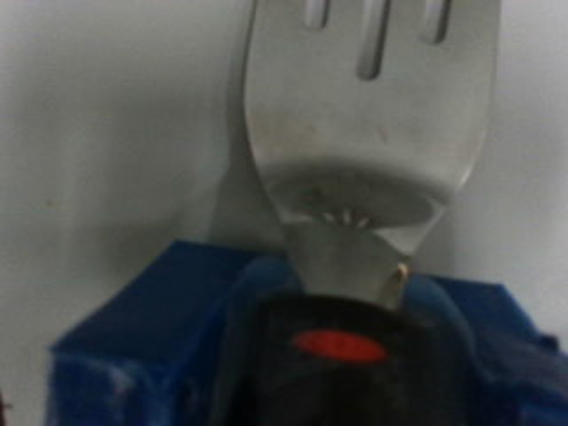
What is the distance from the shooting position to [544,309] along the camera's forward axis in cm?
9.1

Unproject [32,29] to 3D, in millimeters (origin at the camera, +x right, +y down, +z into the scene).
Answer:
(-47, -33, 99)

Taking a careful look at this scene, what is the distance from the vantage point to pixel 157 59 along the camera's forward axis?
0.098m

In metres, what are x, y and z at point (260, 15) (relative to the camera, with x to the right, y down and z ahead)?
(-0.006, -0.033, 0.091)

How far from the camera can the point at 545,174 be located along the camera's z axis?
0.094 m

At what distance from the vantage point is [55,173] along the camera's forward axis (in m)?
0.096

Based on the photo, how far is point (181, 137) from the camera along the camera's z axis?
9.6 centimetres

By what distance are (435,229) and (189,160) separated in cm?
4.4

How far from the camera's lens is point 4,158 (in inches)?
3.81

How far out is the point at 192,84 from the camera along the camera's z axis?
97 mm

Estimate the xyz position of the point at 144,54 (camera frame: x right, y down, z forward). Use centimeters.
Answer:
(-2.7, -2.8, 9.8)

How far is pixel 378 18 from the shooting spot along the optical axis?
9.3 centimetres

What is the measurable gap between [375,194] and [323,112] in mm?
16

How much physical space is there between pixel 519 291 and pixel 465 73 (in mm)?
38

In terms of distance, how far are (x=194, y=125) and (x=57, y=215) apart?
0.093 ft

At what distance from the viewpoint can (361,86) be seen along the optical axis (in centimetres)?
9.0

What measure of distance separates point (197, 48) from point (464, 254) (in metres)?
0.059

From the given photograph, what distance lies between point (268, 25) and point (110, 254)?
4.7 centimetres
